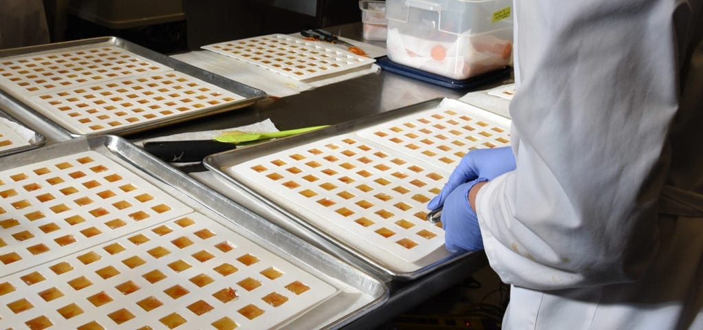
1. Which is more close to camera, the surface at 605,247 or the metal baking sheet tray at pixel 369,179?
The surface at 605,247
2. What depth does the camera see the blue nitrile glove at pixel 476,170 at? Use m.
1.7 meters
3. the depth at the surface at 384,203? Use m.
1.7 meters
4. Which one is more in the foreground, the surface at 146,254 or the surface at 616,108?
The surface at 616,108
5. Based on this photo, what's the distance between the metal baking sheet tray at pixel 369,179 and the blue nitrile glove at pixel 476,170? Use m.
0.2 meters
